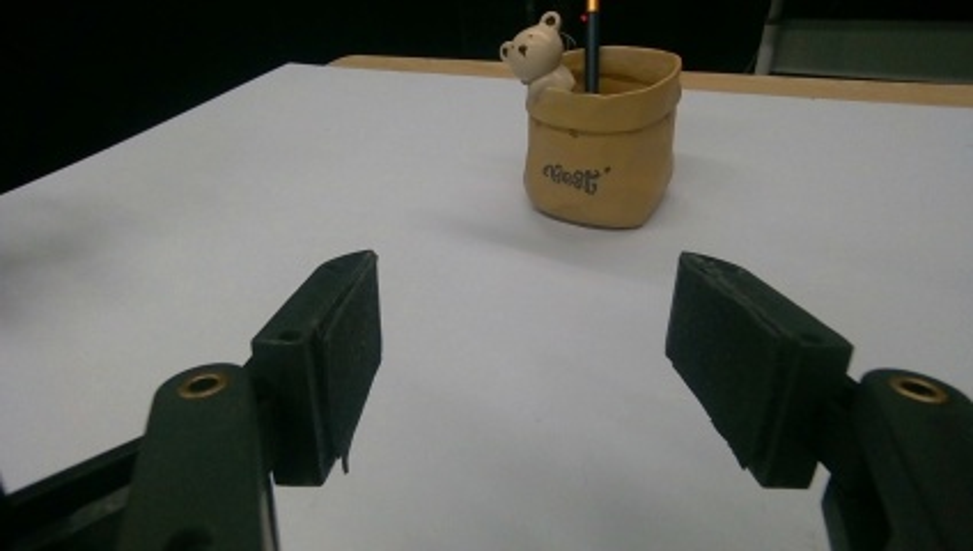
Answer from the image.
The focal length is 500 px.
Find the true width of the tan sack-shaped pen holder near (x=600, y=138). (Unit: m)
0.074 m.
At what distance from the camera does the tan sack-shaped pen holder near (x=600, y=138) appear? (Unit: m)
0.241 m.
Can you tell how far the dark pencil near (x=593, y=40) is from the camera? (Unit: m)
0.262 m.
